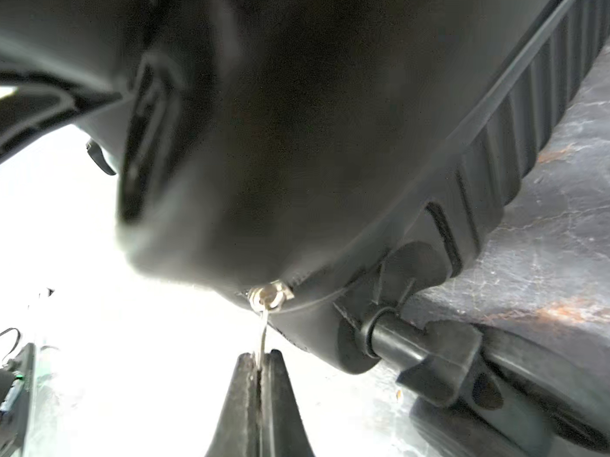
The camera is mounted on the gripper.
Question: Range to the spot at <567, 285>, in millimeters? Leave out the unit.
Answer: 164

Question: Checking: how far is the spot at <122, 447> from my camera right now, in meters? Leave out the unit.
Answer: 0.230

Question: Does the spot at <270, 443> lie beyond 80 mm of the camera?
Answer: no

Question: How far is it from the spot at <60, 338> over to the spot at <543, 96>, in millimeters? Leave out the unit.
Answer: 596

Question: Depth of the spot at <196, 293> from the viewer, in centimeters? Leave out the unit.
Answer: 30.7

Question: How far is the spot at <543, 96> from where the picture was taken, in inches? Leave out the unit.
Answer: 7.3

